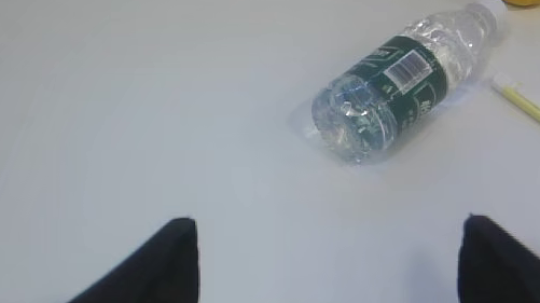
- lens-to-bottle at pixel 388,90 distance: 13.7 inches
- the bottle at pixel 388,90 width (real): 2.2 inches
